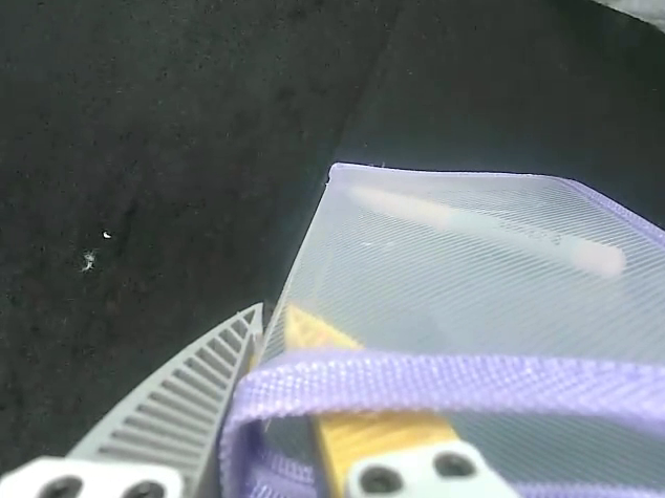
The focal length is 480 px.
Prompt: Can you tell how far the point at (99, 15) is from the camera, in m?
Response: Approx. 0.230m.

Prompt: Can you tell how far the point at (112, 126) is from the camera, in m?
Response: Approx. 0.234m.

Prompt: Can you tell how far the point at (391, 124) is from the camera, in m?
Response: Approx. 0.245m.

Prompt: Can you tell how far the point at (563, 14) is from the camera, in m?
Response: Approx. 0.250m.

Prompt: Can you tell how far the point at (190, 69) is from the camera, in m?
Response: Approx. 0.235m.

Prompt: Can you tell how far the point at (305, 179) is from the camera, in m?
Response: Approx. 0.244m.

